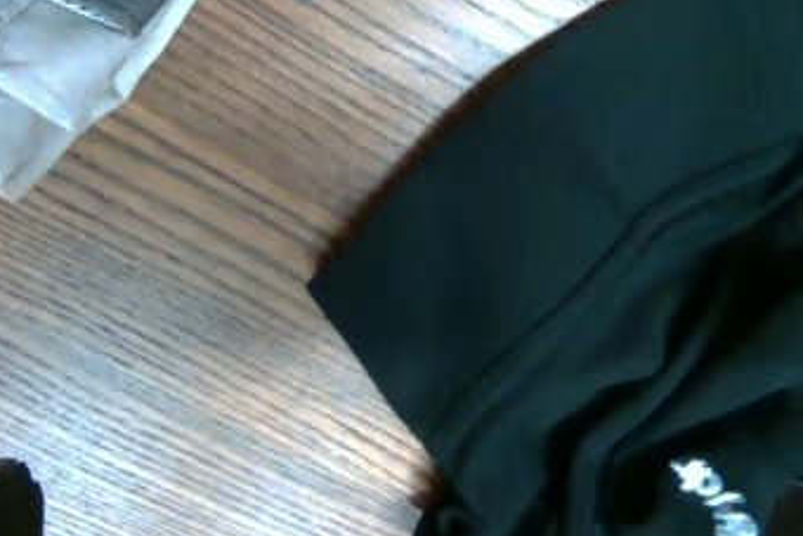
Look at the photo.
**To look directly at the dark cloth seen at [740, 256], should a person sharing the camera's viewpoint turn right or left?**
right

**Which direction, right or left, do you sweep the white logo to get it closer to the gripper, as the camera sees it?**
left

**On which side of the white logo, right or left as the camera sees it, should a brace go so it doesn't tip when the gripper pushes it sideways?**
right

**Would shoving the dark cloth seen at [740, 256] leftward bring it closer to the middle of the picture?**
yes

